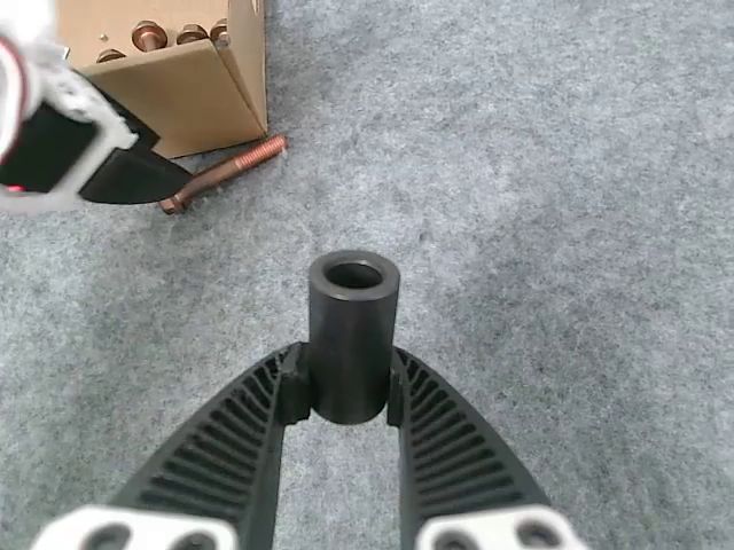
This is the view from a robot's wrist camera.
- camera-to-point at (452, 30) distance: 30.4 cm
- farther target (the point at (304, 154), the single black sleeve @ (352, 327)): the point at (304, 154)
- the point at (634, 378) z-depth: 21.0 cm
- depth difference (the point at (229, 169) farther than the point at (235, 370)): 3.7 cm
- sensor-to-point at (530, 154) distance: 26.1 cm
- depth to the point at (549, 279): 23.3 cm
